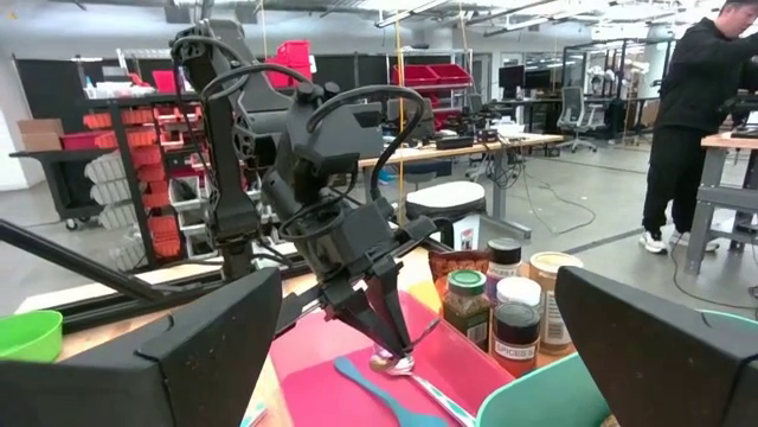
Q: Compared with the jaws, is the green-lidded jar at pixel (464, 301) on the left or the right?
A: Right, no doubt.
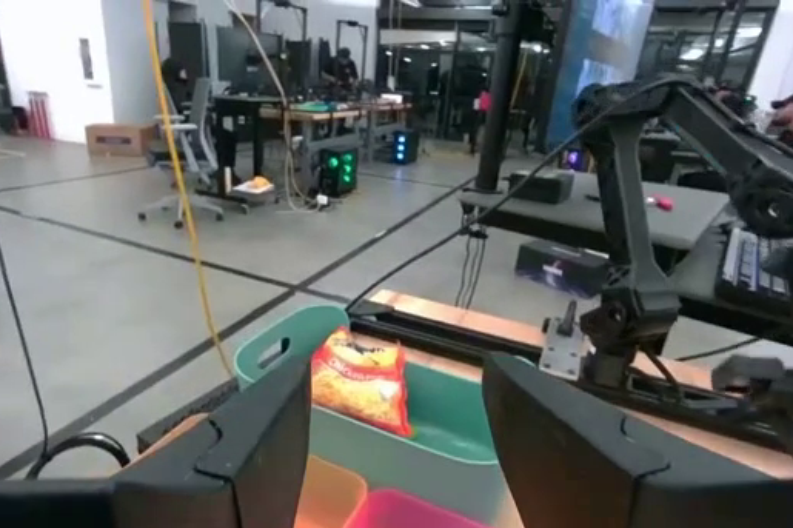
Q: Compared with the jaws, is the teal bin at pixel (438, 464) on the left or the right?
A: Right, no doubt.
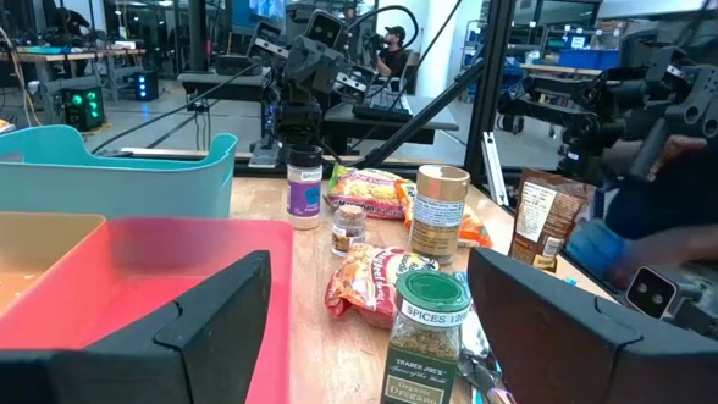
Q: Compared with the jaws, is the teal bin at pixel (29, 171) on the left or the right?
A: Left, no doubt.
